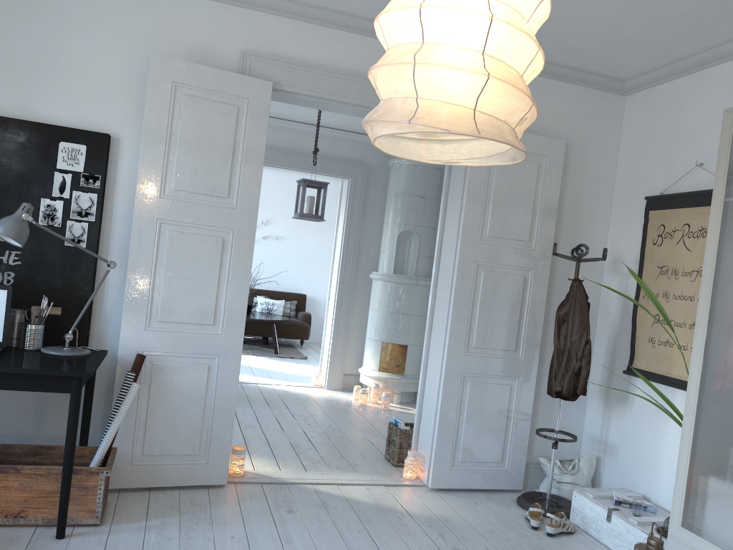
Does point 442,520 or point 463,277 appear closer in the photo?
point 442,520

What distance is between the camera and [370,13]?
144 inches

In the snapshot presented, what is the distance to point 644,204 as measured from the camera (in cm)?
408

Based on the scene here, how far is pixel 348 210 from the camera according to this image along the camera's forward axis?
273 inches

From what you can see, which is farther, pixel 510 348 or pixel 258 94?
pixel 510 348

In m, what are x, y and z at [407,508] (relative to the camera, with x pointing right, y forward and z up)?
(0.24, 3.70, -1.29)

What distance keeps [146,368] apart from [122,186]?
101 centimetres

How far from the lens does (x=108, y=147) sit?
341 cm

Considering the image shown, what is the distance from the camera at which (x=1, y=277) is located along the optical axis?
3.30 meters

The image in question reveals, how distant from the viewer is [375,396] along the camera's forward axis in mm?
6493

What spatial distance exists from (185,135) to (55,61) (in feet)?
2.53

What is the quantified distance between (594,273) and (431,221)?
8.27 ft

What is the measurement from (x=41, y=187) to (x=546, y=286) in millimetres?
3059

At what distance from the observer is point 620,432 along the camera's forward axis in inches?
160

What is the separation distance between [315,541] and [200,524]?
58 cm

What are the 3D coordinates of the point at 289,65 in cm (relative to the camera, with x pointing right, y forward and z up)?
(-45, 367, 128)

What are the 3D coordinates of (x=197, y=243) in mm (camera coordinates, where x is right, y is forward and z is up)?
(-930, 3502, 240)

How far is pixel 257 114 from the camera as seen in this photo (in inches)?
141

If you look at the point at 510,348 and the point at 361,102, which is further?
the point at 510,348

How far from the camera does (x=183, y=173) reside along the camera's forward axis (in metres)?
3.44

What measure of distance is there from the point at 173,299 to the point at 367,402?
11.3 feet

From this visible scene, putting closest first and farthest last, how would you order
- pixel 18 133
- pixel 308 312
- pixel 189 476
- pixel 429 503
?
pixel 18 133 < pixel 189 476 < pixel 429 503 < pixel 308 312

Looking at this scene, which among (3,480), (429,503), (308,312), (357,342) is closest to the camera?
(3,480)
